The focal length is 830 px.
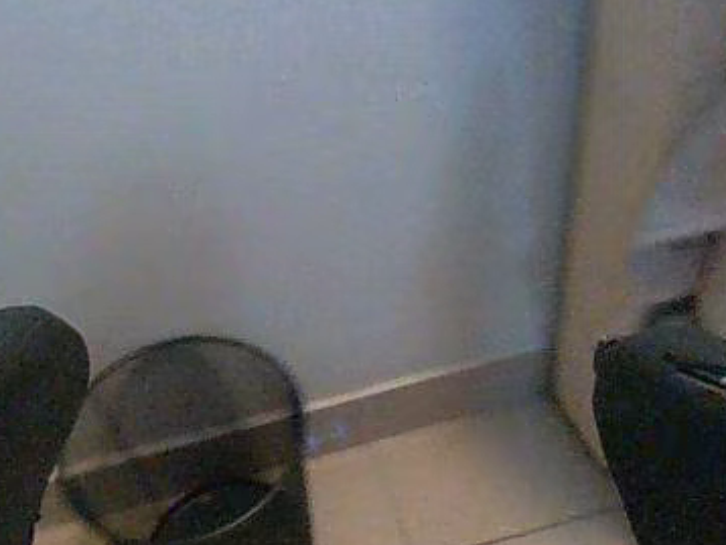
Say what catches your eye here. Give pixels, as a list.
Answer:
- black mesh wastebasket [205,487]

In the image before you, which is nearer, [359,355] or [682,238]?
[682,238]

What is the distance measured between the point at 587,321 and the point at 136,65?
54.6cm

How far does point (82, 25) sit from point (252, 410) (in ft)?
1.528

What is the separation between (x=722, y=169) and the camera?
2.197 feet

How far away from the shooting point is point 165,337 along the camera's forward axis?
869 millimetres

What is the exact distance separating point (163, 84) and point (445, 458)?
54.6 cm

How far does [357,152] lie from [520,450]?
1.344 feet

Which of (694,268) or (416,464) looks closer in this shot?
(694,268)

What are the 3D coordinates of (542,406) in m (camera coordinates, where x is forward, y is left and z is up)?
(1.028, -0.214, -0.163)

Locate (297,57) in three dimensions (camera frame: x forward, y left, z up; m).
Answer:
(0.740, 0.059, 0.190)

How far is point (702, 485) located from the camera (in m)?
0.081

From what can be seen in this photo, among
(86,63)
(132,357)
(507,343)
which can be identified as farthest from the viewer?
(507,343)

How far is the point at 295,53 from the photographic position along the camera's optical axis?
737 millimetres

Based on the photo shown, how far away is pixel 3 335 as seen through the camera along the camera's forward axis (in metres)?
0.085

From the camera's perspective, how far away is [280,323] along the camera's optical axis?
2.967 ft

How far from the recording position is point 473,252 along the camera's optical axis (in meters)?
0.931

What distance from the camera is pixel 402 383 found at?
99.7 cm
